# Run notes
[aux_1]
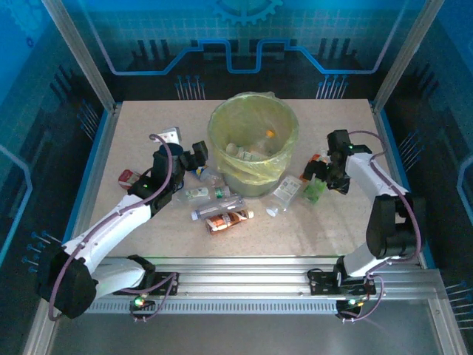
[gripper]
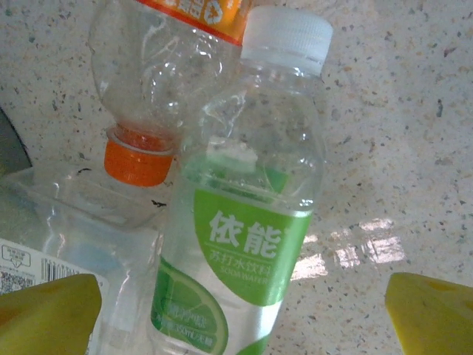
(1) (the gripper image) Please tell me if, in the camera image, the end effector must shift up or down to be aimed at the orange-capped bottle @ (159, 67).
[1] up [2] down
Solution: [1] up
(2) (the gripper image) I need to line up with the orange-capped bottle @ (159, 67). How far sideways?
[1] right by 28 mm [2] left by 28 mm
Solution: [2] left by 28 mm
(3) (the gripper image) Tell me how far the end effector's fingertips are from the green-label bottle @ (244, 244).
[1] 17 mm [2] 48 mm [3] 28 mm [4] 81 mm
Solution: [1] 17 mm
